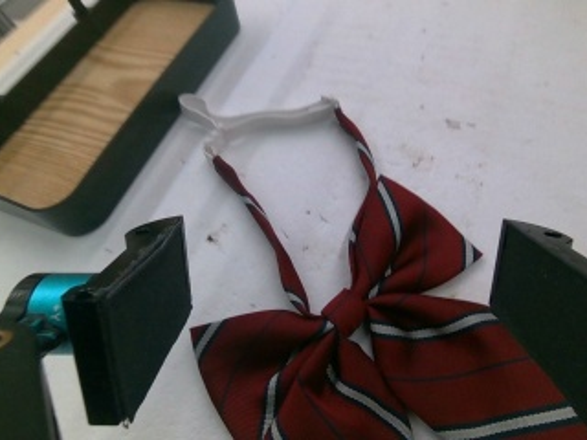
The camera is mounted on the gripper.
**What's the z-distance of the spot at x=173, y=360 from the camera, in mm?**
182 millimetres

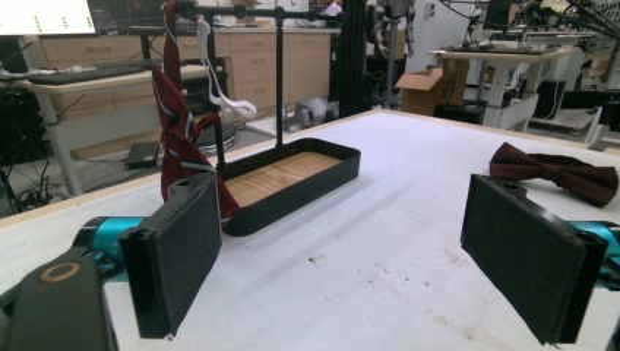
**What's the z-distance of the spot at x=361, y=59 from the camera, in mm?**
1518 millimetres

